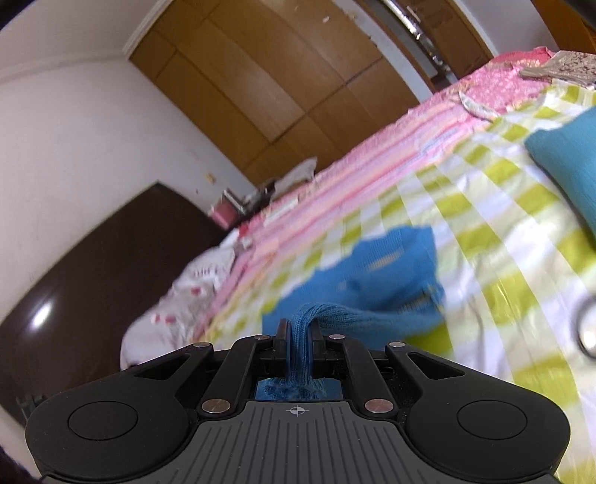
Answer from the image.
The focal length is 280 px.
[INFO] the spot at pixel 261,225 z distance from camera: 142.6 centimeters
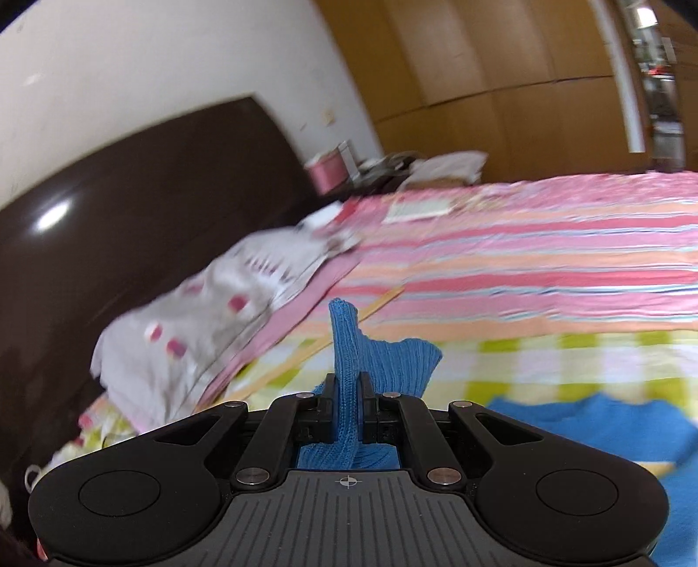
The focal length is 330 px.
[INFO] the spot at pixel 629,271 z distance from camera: 39.1 centimeters
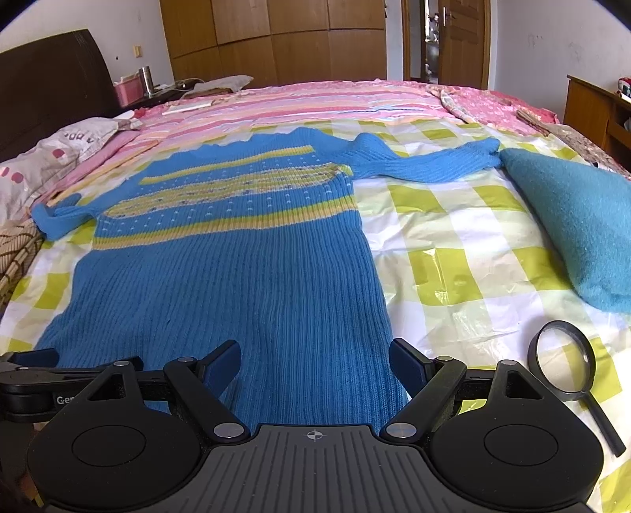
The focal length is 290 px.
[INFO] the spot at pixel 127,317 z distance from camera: 21.3 centimeters
